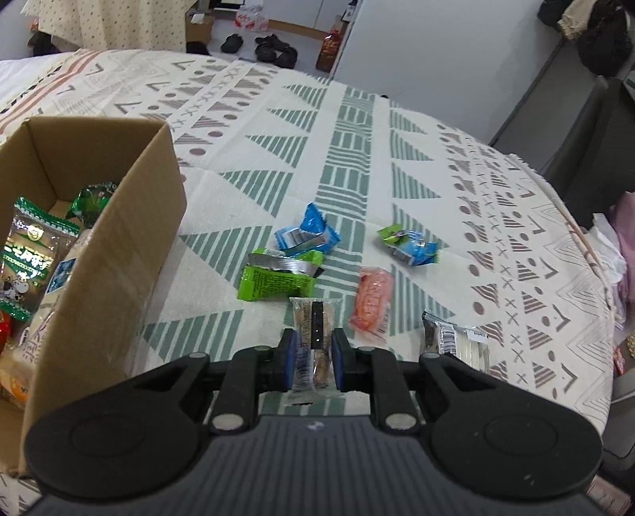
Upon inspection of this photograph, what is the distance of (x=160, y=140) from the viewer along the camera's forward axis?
0.449 ft

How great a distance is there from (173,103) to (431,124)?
42.6cm

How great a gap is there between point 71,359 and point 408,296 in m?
0.242

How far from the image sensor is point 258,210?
25.4cm

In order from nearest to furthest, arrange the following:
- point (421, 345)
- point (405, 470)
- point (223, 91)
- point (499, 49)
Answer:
point (405, 470), point (421, 345), point (223, 91), point (499, 49)

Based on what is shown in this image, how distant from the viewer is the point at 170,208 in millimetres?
170

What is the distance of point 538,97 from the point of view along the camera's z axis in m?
0.931

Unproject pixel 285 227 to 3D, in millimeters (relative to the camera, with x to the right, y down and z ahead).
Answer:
(-23, -29, 234)

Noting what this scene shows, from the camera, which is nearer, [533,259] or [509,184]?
[533,259]

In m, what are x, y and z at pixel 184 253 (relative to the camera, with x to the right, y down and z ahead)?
(-0.100, -0.009, 0.213)

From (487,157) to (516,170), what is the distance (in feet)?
0.248

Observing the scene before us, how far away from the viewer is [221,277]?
0.210m

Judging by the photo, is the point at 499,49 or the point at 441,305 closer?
the point at 441,305

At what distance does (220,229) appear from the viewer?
0.233 meters

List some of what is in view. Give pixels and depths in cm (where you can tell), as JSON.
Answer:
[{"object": "blue-green pack", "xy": [409, 246], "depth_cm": 25.3}, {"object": "clear-wrapped snack bar", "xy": [316, 330]}, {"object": "green pack", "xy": [276, 278], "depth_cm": 20.1}, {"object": "open cardboard box", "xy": [119, 254], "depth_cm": 11.9}, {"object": "blue pack", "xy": [308, 236], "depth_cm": 22.4}, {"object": "orange pack", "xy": [371, 304], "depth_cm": 21.2}]

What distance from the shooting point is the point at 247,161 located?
28.7 centimetres

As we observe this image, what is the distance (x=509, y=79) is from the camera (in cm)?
99.5

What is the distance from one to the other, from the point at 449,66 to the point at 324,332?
4.890 feet
